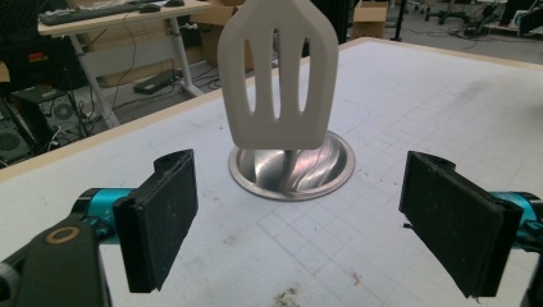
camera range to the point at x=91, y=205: 7.7 cm
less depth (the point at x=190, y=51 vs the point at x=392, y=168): The point at x=392, y=168
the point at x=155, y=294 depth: 20.9 cm
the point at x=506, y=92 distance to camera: 43.8 cm
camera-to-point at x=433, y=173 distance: 8.3 cm
